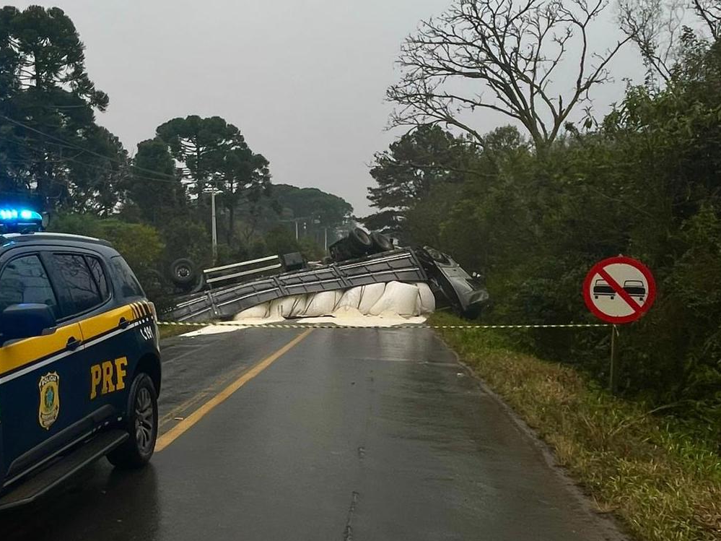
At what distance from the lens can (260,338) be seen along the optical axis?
19461 millimetres

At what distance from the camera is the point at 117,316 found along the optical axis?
20.9ft

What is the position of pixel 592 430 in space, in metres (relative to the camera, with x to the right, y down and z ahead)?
(2.23, 1.54, 7.81)

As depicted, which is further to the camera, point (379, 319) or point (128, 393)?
point (379, 319)

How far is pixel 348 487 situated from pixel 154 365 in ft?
7.07

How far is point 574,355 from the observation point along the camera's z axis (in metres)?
14.6

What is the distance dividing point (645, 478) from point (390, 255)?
22957mm

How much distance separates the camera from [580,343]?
14316mm

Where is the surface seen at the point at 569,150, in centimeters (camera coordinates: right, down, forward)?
(549, -314, 2128)

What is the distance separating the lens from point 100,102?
4290 centimetres

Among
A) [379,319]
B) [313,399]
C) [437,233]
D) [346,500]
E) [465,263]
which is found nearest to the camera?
[346,500]

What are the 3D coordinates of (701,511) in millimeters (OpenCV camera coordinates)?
(2231, 1579, 5319)

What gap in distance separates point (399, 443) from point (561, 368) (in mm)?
5653

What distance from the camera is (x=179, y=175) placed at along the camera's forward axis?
66270 mm

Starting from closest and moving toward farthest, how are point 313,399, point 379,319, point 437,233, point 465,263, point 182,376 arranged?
point 313,399 → point 182,376 → point 379,319 → point 465,263 → point 437,233

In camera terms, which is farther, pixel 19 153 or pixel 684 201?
pixel 19 153

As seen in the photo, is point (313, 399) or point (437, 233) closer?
point (313, 399)

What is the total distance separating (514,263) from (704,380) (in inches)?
555

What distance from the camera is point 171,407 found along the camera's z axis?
31.4ft

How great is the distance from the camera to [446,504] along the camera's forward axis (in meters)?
5.91

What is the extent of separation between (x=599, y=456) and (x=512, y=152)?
21.1 meters

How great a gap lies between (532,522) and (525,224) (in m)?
16.2

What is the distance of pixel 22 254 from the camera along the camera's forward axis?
16.9 ft
